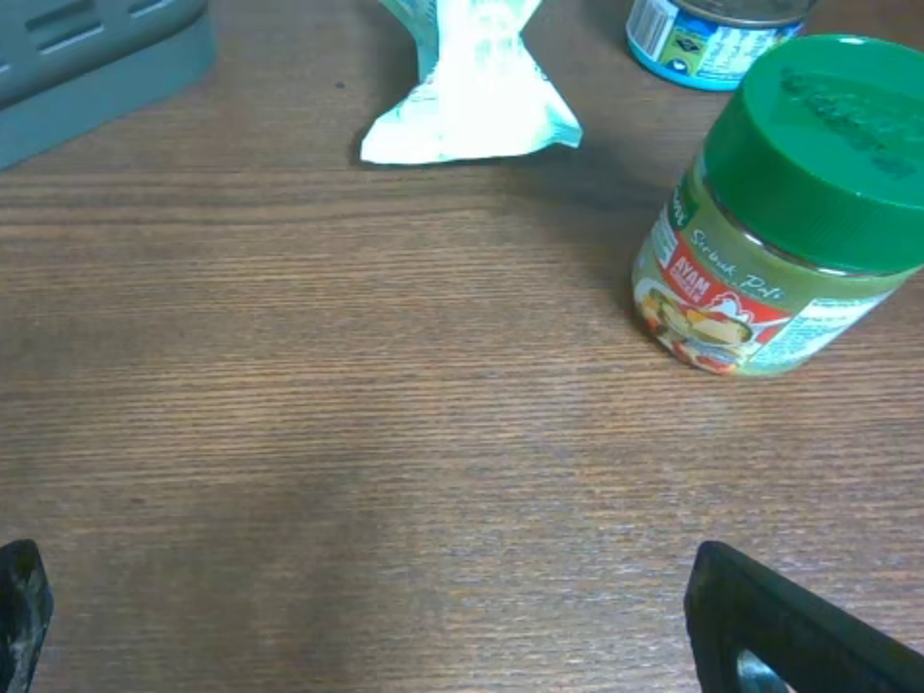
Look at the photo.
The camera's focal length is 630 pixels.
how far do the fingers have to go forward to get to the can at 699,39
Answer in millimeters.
about 233 mm
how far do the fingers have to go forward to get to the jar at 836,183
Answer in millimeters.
about 76 mm
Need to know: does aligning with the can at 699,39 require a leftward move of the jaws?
no
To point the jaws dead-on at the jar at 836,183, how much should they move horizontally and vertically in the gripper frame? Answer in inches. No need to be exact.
right: 4 in; up: 2 in
